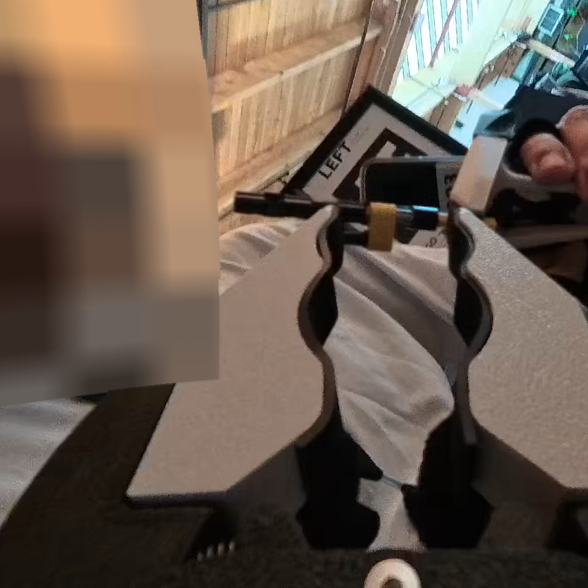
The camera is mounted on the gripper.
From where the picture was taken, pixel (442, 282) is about 43 centimetres away.
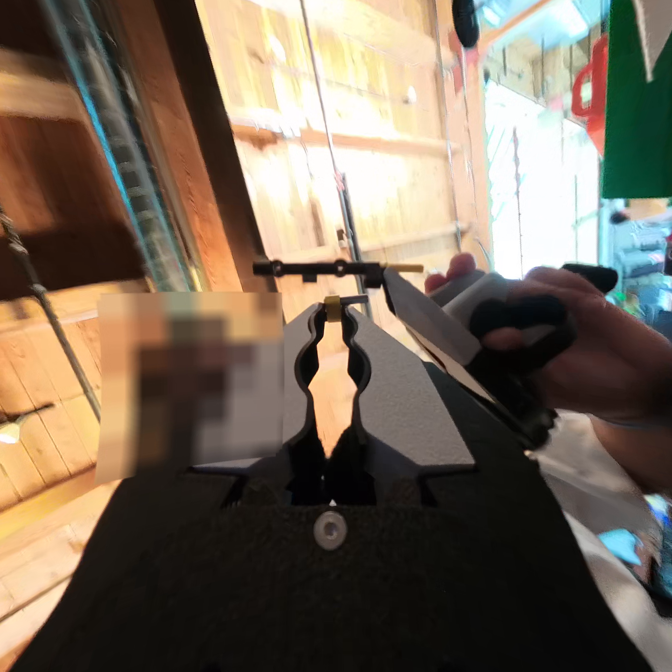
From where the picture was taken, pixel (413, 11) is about 408 centimetres away.
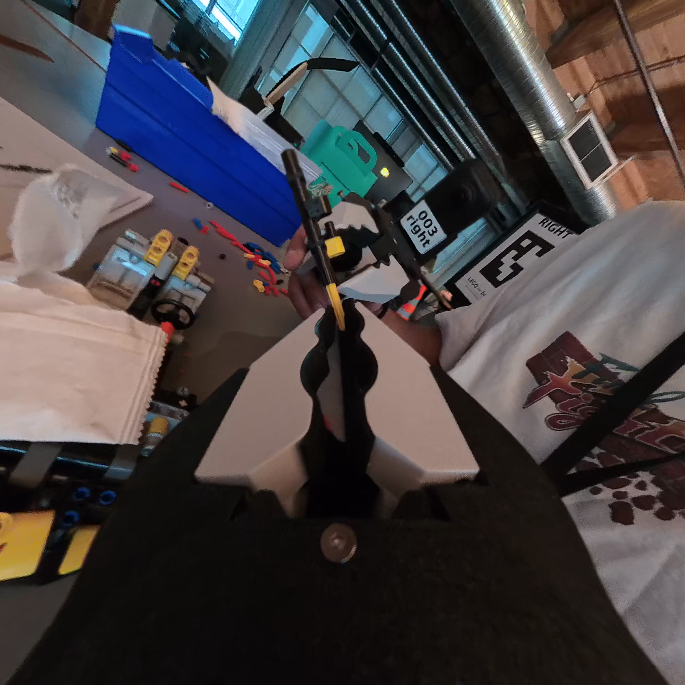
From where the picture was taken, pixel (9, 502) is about 9 centimetres away.
